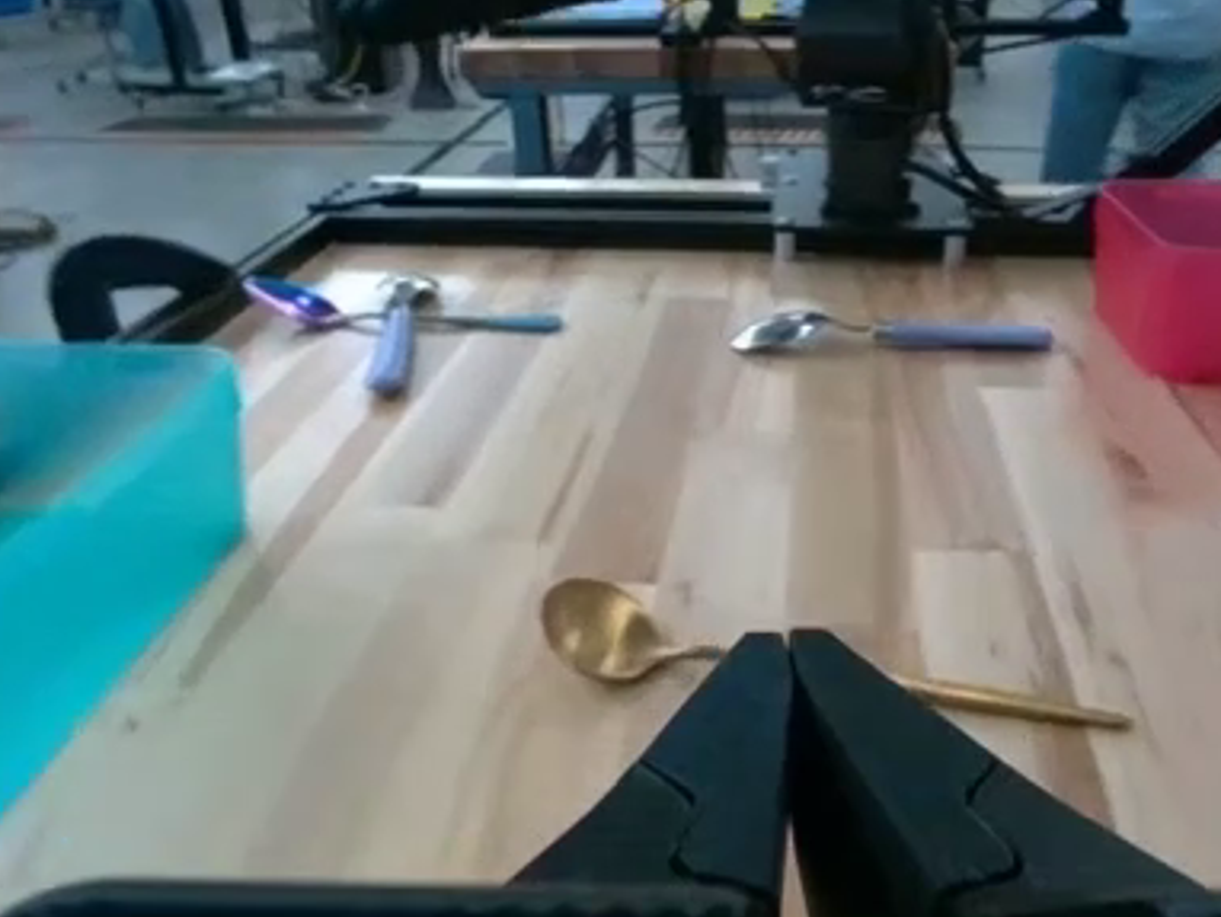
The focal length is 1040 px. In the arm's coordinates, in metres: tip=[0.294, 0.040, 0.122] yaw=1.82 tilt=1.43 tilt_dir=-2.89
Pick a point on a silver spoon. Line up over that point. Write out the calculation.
Silver spoon: at (791, 330)
Where the gripper would land: below the picture
Offset right in the picture ≈ 0.032 m
Offset up in the picture ≈ 0.435 m
Picture right, in the arm's axes = (cos(yaw), sin(yaw)) = (cos(1.82), sin(1.82)) = (-0.247, 0.969)
Picture up, in the arm's axes = (-sin(yaw), cos(yaw)) = (-0.969, -0.247)
Move = offset right × picture right + offset up × picture up = 0.032 × (-0.247, 0.969) + 0.435 × (-0.969, -0.247) = (-0.429, -0.076) m
New position = tip + move = (0.294, 0.040) + (-0.429, -0.076) = (-0.135, -0.036) m
Length of the move = √((-0.429)² + (-0.076)²) = 0.436 m
Lined up before the move (within 0.02 m)? 0.436 ≥ 0.02, so no
